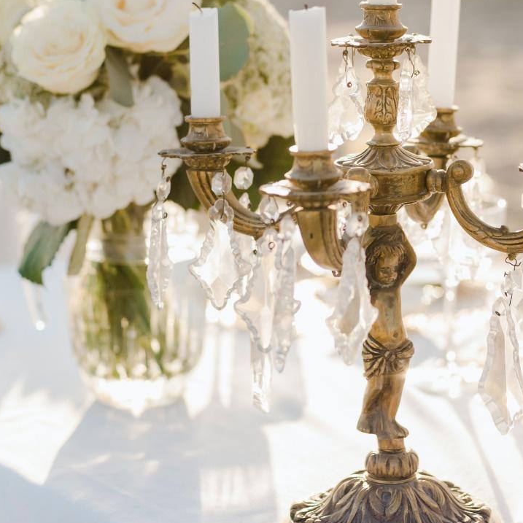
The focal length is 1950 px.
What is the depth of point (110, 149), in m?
1.51
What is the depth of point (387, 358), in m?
1.28
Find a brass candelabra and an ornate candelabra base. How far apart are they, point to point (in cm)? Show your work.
Brass candelabra: at (384, 186), depth ≈ 123.8 cm
Ornate candelabra base: at (392, 518), depth ≈ 128.1 cm
Offset across the image ≈ 22.1 cm
Depth offset = 128.1 - 123.8 = 4.3 cm
Distance = √(offset across the image² + depth offset²) = √(22.1² + 4.3²) = 22.5 cm
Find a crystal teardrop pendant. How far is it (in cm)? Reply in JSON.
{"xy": [260, 315], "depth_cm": 118.0}
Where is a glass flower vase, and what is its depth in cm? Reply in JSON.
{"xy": [130, 319], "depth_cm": 159.5}
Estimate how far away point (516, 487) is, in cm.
141.1
